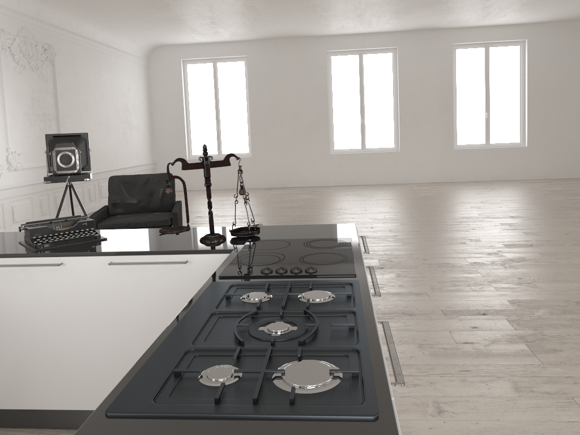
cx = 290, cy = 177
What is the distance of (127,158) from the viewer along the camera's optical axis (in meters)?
11.7

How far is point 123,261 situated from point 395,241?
4489mm

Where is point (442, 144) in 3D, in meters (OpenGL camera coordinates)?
(3.87, 0.84, -12.68)

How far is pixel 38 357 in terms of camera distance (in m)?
2.44

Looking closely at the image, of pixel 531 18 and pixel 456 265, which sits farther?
pixel 531 18

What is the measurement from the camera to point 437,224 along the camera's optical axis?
7.29m

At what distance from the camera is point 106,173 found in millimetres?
10539

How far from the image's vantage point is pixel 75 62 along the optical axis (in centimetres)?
949

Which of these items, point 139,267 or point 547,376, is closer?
point 139,267

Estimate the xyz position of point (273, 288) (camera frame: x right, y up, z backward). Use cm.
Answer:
(-5, -38, -169)

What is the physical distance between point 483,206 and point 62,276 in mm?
7699

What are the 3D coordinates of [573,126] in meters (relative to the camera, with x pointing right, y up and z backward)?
(6.99, 1.25, -12.35)

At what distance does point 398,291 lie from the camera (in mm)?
4346

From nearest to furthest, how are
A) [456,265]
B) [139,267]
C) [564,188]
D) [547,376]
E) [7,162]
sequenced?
[139,267] → [547,376] → [456,265] → [7,162] → [564,188]

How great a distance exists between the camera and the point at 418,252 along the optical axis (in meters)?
5.65

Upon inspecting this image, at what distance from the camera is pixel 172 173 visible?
44.0 ft

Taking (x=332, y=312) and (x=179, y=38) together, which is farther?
(x=179, y=38)

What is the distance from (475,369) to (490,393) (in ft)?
0.89

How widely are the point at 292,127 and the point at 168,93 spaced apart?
340 cm

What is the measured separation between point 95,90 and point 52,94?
1.58m

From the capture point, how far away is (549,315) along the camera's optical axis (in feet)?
12.0

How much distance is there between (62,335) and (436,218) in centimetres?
625

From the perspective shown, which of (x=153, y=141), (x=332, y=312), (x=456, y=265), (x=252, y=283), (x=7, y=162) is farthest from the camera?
(x=153, y=141)
